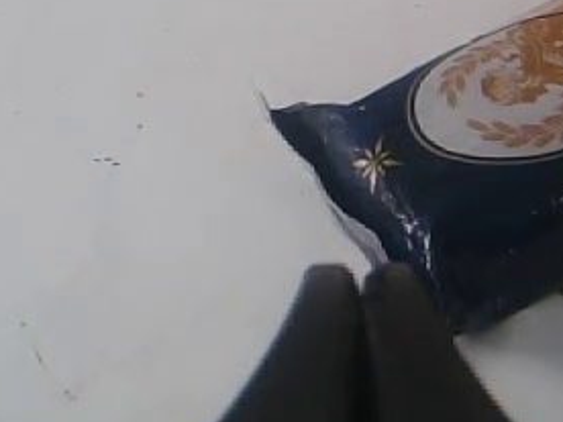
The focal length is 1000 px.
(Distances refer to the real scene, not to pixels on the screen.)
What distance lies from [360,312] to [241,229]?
21.4cm

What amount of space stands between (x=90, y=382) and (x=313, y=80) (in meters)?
0.129

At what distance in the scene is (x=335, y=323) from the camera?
0.102 meters

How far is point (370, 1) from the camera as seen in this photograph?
0.379 meters

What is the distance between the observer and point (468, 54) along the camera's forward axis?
0.298m

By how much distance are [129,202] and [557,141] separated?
0.143 m

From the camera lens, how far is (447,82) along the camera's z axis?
0.288 m

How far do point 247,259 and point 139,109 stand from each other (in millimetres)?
85

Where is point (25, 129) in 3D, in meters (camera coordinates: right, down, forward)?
(-0.092, -0.030, 0.368)

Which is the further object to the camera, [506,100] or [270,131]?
[270,131]

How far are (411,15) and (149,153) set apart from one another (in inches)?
4.32

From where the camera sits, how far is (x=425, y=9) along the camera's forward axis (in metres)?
0.369

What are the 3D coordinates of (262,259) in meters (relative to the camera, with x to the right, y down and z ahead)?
(-0.006, 0.014, 0.308)

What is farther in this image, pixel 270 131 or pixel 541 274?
pixel 270 131

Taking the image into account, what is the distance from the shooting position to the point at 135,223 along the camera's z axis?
32.8 cm

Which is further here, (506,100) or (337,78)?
(337,78)

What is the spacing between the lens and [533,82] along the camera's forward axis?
0.282 m

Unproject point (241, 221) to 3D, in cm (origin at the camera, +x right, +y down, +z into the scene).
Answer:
(-1.2, 0.3, 31.9)

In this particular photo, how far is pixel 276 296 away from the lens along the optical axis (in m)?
0.298

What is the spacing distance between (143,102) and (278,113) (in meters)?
0.073

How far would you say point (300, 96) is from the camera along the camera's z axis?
1.155 ft
